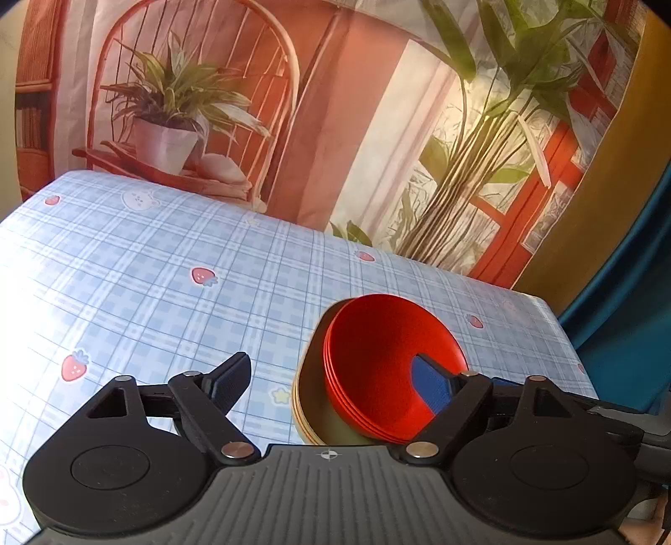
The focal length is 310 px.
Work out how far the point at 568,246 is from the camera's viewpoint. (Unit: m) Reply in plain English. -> About 0.48 metres.
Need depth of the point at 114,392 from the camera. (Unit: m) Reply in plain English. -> It's 0.08 metres away.
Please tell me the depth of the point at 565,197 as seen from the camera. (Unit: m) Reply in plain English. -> The camera is 0.41 metres from the point at 565,197.
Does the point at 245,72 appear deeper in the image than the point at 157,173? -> no
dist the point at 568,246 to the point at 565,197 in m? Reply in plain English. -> Looks like 0.12 metres.
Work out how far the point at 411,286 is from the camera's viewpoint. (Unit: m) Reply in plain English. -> Roughly 0.40 metres.
